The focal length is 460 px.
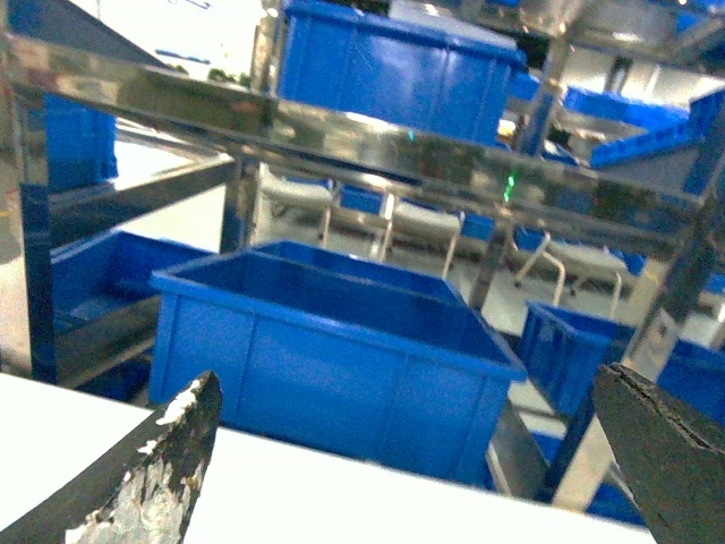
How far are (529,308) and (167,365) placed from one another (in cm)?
89.8

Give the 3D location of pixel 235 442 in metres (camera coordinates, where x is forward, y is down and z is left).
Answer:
(0.483, 0.173, 0.147)

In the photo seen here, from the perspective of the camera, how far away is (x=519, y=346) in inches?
47.61

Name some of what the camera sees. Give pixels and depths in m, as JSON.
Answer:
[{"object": "table", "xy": [340, 500], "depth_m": 0.450}]

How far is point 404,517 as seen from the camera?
0.45 meters

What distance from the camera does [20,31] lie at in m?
0.40

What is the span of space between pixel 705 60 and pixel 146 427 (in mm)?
1180

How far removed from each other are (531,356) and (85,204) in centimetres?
97.2

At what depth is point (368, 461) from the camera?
58.4 centimetres

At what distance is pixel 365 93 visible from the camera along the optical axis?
663mm

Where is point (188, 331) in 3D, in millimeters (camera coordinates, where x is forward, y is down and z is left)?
(561, 63, 227)

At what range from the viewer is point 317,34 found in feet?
2.13

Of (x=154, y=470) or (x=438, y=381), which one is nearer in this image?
(x=154, y=470)

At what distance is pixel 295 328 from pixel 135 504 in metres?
0.48

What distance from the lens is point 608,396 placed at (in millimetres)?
100

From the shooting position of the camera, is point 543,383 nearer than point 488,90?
No

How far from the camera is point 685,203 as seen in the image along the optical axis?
0.38m

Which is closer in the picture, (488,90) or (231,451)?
(231,451)
